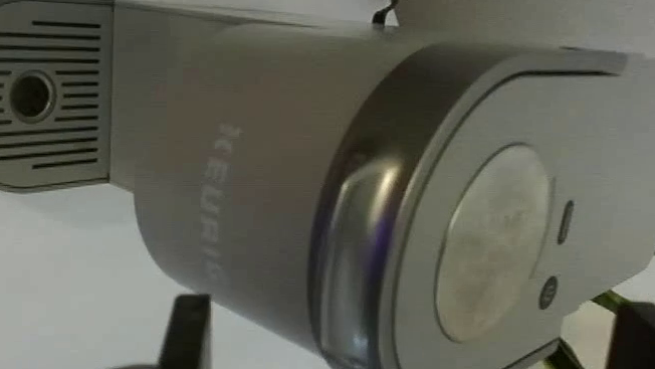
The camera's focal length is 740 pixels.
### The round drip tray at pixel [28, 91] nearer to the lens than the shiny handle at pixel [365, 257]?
No.

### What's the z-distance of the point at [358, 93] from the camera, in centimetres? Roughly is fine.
The camera is 21 centimetres from the point at [358, 93].

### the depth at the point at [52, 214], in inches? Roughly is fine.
It's 18 inches away.

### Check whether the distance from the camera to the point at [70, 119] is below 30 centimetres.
No.

